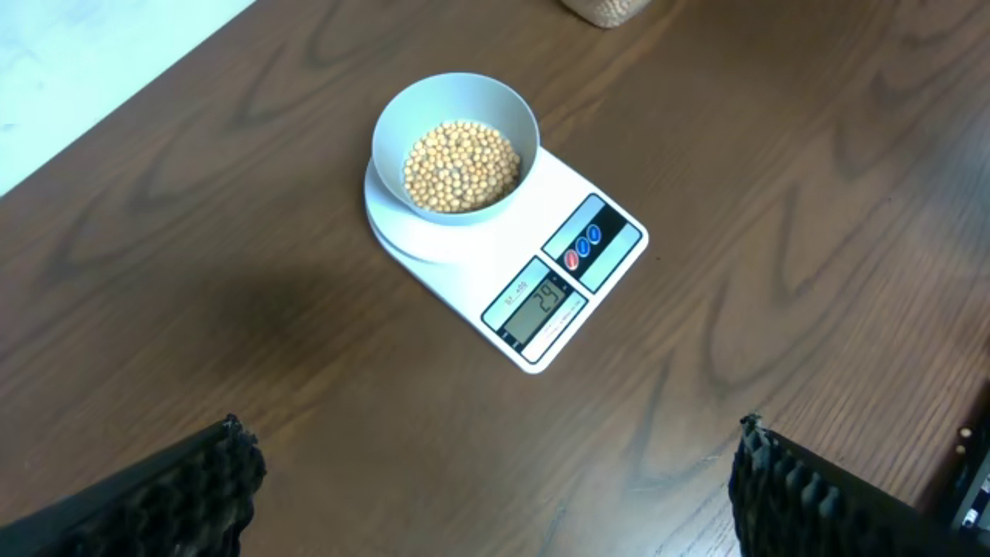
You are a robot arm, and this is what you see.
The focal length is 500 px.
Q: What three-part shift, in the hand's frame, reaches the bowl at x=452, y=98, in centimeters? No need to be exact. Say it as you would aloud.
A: Four centimetres left, three centimetres up and thirty-five centimetres forward.
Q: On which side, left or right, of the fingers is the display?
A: Right.
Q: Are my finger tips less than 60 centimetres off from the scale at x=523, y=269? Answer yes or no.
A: Yes.
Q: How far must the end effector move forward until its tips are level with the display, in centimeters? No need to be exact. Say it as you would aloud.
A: Twenty-seven centimetres.
